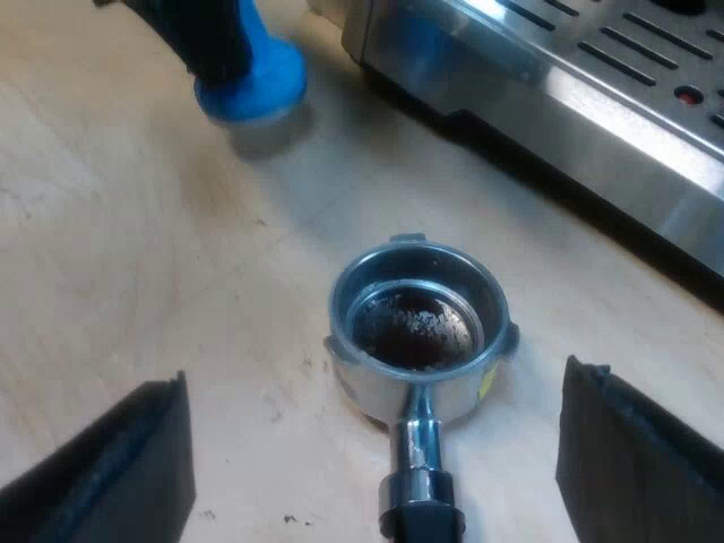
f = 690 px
additional distance the spot at (360, 120) beyond the spot at (430, 483): 0.135 metres.
distance the metal holder at (420, 258) to the spot at (286, 282): 0.064 metres.
the spot at (46, 302) z-depth: 0.274 metres.
the metal holder at (420, 258) depth value: 0.245 metres.
lens-to-spot at (225, 82) distance: 0.289 metres.
depth at the spot at (236, 336): 0.265 metres.
the spot at (286, 282) depth estimate: 0.281 metres.
